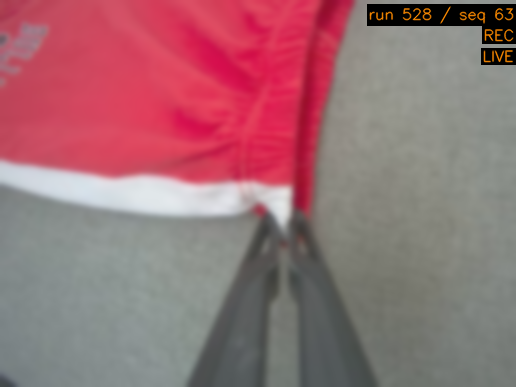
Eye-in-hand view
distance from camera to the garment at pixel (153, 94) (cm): 15.2
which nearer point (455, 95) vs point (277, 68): point (455, 95)
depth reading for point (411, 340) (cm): 9.0
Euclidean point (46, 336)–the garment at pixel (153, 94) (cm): 13.1
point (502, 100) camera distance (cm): 10.0
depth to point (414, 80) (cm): 11.5
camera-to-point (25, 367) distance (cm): 15.4
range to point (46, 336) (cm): 14.8
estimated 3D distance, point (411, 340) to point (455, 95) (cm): 9.6
